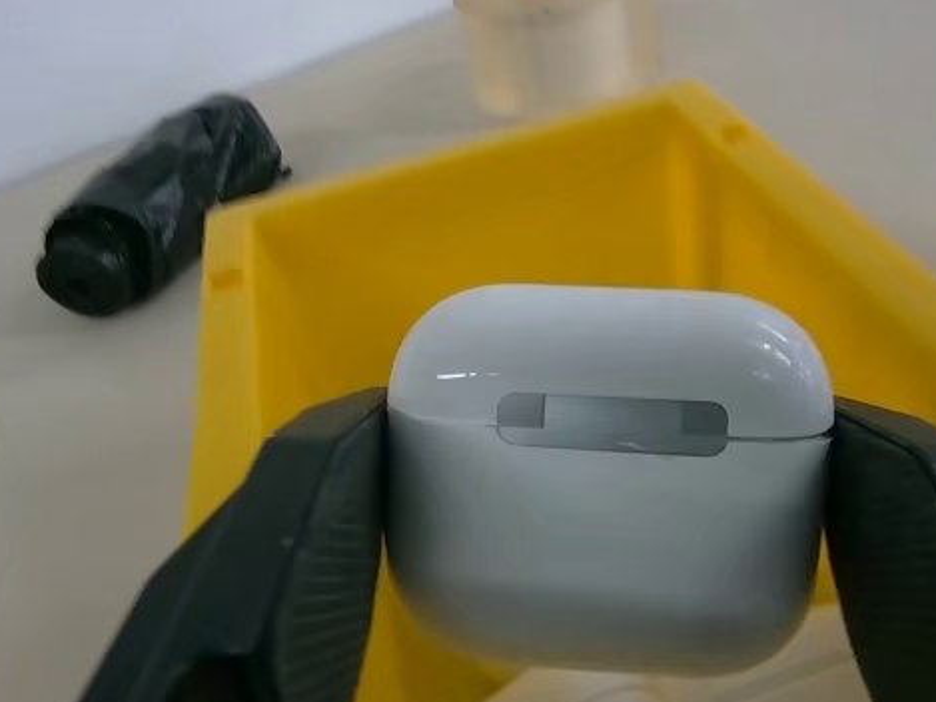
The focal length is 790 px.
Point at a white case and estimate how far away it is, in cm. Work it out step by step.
Pixel: (607, 477)
Edge pixels: (389, 466), (823, 490)
Span in the image = √((823 - 389)² + (490 - 466)²) = 435 px
Real span ≈ 4.9 cm
Distance = focal length · real span / span in the image = 790 · 4.9 / 435 = 8.9 cm
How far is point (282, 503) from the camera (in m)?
0.07
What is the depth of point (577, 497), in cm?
8.6
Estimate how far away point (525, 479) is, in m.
0.09
